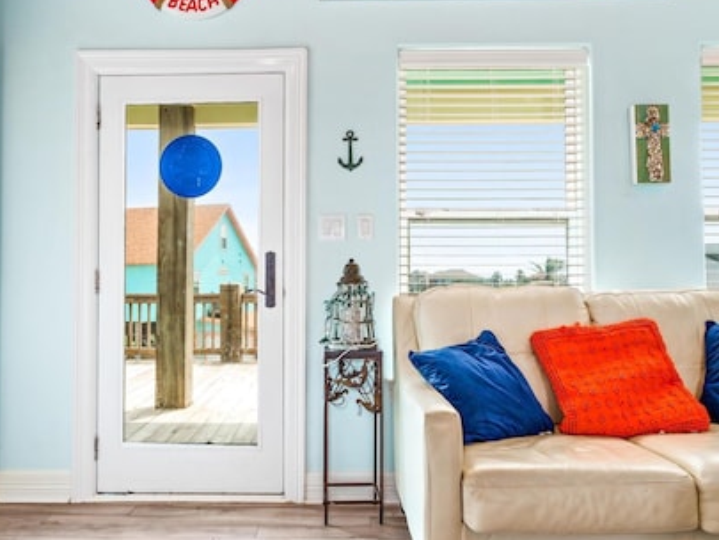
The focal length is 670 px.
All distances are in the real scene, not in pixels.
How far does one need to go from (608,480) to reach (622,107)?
185cm

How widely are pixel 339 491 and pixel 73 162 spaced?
190 cm

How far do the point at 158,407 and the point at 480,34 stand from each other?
224 cm

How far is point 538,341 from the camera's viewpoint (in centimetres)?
247

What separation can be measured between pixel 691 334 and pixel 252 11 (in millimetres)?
2359

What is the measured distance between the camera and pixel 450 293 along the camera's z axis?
268 centimetres

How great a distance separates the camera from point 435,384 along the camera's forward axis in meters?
2.26

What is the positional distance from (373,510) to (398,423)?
1.45 ft

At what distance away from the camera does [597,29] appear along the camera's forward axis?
3.02m

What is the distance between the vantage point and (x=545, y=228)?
3.11 m

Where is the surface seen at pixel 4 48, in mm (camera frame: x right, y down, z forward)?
(-1581, -988, 3294)

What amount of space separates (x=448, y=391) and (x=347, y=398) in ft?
2.93

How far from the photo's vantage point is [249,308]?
3127mm

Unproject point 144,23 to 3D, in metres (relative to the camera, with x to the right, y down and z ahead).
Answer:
(-0.95, -1.10, 3.23)

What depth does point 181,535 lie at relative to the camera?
264 cm

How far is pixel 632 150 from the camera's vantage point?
116 inches

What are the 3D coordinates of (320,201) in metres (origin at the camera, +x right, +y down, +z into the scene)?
(-0.17, -0.31, 3.10)

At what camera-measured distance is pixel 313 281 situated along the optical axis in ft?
10.1
